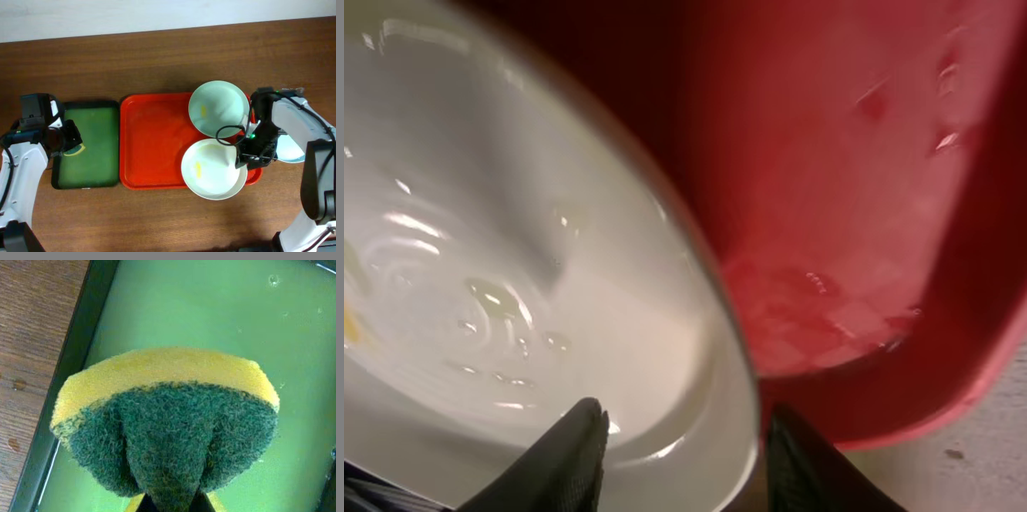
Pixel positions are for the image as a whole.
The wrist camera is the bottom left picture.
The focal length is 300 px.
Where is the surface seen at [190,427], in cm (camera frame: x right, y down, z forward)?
(0.6, 1.0, 7.1)

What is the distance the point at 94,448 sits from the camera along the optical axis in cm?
7.6

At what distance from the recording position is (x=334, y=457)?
19.4cm

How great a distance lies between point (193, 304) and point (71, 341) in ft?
0.24

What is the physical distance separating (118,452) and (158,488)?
1.4 centimetres

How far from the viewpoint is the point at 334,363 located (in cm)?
19.1

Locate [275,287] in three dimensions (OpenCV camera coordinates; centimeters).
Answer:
(6.7, -6.2, 18.3)

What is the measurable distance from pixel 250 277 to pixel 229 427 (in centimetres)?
13.5

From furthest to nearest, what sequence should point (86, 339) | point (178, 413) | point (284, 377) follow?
point (284, 377) → point (86, 339) → point (178, 413)

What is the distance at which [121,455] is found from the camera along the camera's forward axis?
0.258ft

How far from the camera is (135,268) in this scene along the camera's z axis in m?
0.17

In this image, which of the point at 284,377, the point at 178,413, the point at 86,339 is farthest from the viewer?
the point at 284,377

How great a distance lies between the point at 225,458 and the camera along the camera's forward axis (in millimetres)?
81

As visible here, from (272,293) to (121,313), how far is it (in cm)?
9.4

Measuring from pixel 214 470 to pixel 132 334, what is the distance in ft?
0.37

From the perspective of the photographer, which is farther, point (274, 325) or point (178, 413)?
point (274, 325)

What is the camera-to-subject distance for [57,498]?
17.6 cm

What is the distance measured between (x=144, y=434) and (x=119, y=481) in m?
0.02

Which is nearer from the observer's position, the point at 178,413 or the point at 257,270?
the point at 178,413

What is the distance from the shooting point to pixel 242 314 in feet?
0.60

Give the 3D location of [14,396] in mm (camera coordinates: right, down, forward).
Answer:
(-88, 6, 174)

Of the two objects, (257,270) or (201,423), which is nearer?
(201,423)

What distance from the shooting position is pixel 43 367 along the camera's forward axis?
0.17m
